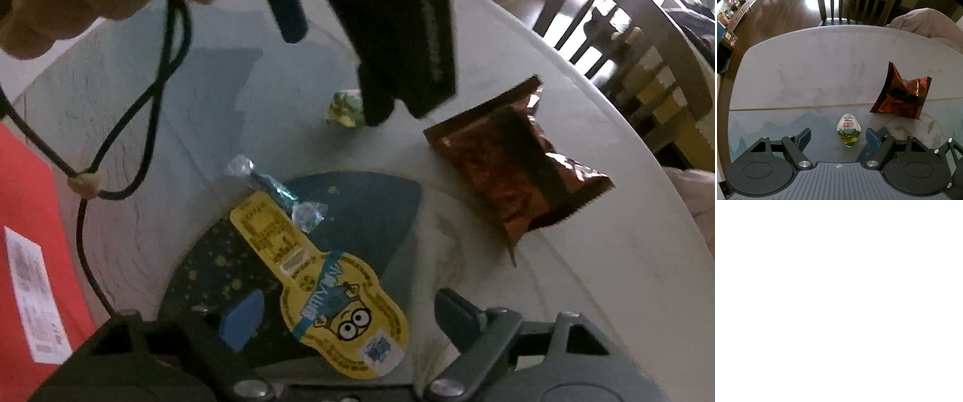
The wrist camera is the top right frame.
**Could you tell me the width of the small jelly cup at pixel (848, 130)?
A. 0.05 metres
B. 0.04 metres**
B

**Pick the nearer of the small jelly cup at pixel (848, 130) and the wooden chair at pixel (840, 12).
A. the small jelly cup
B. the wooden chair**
A

